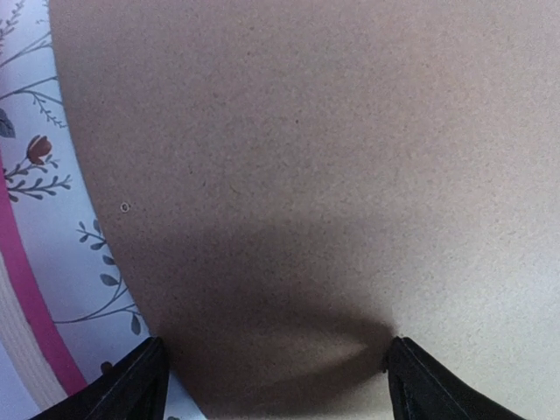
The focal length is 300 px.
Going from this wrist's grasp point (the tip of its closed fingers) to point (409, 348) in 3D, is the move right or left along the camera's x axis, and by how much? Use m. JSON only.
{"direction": "right", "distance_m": 0.041}

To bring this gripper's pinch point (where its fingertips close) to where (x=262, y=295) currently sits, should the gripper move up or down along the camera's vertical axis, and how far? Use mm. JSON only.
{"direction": "up", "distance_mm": 22}

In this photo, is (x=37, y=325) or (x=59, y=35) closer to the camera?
(x=37, y=325)

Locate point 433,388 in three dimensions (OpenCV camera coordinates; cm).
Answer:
(4.1, 4.8, 6.1)

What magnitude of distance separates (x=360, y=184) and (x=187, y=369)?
9.1cm

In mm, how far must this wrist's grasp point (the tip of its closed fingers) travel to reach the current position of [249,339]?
11

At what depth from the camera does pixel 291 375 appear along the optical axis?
9.4 cm

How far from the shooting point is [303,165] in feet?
0.316

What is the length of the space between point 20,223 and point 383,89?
0.478 ft

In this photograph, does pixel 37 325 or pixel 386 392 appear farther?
pixel 386 392

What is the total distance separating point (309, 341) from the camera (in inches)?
3.74

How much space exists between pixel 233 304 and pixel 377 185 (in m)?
0.063

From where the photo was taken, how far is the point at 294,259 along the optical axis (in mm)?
95

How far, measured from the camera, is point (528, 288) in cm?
9.8

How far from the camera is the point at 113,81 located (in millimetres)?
95

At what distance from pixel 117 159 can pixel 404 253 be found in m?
0.106

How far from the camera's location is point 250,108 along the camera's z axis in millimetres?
97

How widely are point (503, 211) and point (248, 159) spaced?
0.105 m

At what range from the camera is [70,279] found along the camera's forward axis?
8.9 cm

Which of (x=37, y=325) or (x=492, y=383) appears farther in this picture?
(x=492, y=383)

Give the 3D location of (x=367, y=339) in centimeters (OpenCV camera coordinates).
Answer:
(3.2, 4.8, 9.5)

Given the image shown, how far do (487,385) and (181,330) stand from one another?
135mm

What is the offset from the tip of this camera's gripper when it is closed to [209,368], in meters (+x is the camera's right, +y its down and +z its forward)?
(-0.025, 0.007, 0.001)

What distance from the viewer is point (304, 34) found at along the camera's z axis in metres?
0.098

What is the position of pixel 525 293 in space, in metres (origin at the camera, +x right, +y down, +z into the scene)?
(0.111, 0.039, 0.097)
